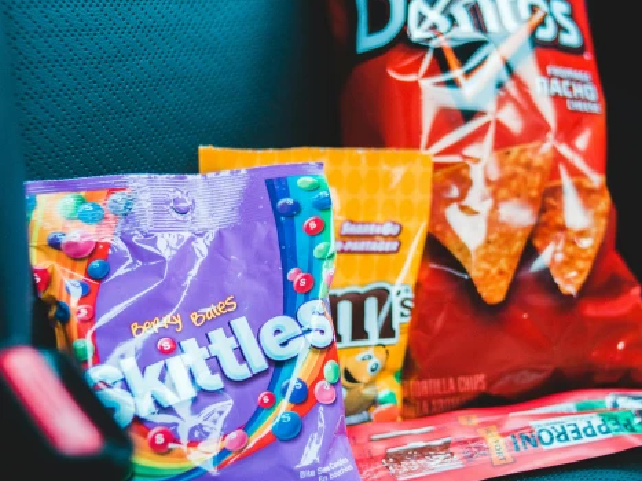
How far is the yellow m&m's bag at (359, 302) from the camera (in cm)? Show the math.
Edge pixels: (348, 148), (348, 423)
Physical size ≈ 23.1 cm
Size in pixels = 423 − 148 = 275 px
Focal length ≈ 950 px
Distance from the camera = focal length × physical size / size in pixels = 950 × 23.1 / 275 = 79.8 cm
